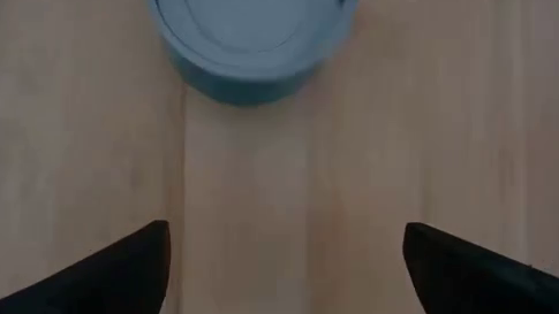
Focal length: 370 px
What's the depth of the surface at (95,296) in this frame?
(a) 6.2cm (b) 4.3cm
(a) 6.2cm
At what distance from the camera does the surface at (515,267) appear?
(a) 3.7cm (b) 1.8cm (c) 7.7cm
(c) 7.7cm
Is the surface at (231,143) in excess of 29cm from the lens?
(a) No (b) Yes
(a) No
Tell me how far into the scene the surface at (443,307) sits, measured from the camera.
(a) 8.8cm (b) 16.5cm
(a) 8.8cm
